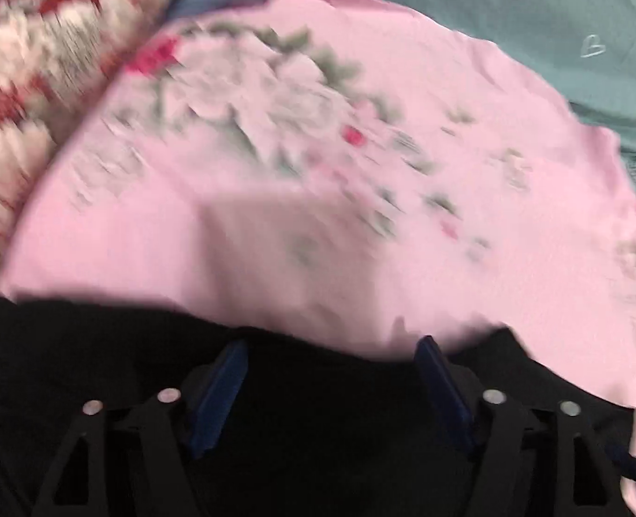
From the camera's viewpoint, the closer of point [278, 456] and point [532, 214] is point [278, 456].
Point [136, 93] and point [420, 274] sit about 9.9 inches from each other.
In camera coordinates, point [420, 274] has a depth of 6.3 inches.
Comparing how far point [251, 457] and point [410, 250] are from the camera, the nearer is point [251, 457].
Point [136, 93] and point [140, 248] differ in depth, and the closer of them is point [140, 248].
